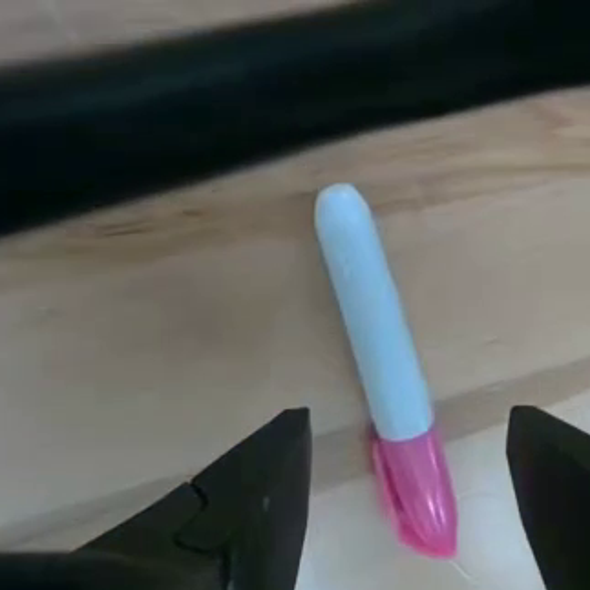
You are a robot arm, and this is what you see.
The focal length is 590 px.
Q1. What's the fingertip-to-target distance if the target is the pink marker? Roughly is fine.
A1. 15 mm

